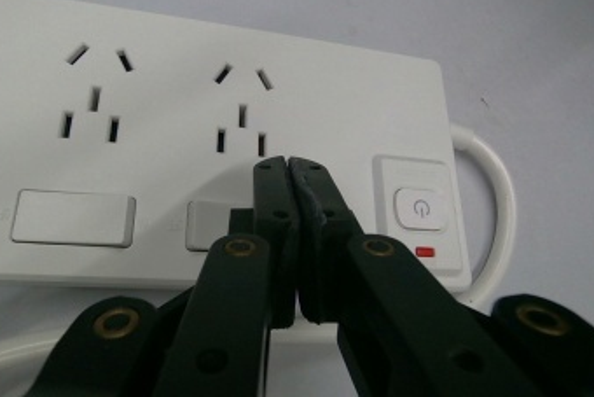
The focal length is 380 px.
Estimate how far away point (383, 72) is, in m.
0.13
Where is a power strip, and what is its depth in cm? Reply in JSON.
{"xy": [89, 118], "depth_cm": 10.8}
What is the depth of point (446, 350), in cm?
5.1
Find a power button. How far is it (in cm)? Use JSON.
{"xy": [418, 201], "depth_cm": 12.1}
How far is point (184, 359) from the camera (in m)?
0.05
